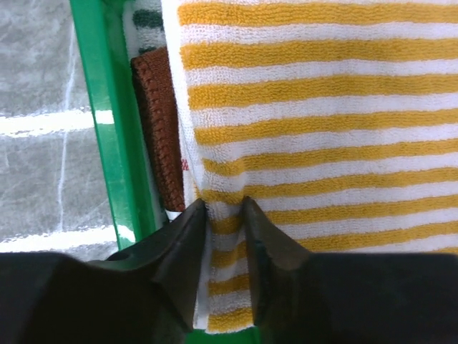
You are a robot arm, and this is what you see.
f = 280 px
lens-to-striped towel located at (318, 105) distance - 5.5 inches
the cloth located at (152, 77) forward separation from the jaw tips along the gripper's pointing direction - 1.6 inches
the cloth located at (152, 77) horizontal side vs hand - left
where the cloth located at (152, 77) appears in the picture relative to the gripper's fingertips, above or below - above
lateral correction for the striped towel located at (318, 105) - right
